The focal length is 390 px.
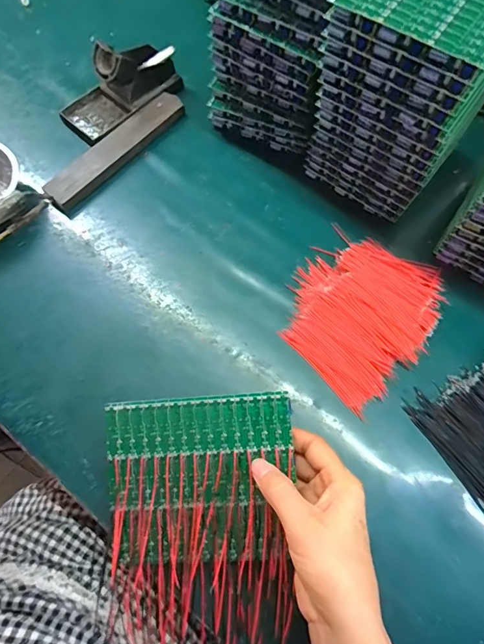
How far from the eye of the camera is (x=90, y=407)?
36.4cm

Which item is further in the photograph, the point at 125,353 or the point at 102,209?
the point at 102,209

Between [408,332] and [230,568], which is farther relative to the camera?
[408,332]

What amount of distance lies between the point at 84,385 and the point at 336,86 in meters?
0.359

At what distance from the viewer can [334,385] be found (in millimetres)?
378

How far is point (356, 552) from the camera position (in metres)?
0.247

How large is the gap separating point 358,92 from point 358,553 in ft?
1.186

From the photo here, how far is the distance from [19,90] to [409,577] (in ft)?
2.283

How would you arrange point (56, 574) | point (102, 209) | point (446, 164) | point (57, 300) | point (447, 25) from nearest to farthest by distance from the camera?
point (447, 25) → point (56, 574) → point (57, 300) → point (102, 209) → point (446, 164)

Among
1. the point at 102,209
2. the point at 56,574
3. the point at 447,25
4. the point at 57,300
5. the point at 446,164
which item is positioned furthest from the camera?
the point at 446,164

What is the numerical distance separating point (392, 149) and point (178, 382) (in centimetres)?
29.9

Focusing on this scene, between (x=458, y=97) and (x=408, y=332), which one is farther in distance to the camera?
(x=408, y=332)

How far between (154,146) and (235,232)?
0.525 feet

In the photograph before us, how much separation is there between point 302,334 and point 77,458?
0.776 ft

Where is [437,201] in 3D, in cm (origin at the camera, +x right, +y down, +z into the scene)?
(29.5, -18.2, 59.5)

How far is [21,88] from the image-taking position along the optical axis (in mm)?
519

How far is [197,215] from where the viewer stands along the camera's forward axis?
45.2 centimetres

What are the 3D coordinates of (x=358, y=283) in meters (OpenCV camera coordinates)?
(0.119, -0.040, 0.403)

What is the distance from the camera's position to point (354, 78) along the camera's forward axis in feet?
1.101

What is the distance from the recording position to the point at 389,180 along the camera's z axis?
0.400m

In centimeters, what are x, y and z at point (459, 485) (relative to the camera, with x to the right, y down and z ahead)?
(18.8, 14.1, 33.9)

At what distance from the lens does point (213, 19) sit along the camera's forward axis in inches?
15.30

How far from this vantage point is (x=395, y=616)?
0.309 m
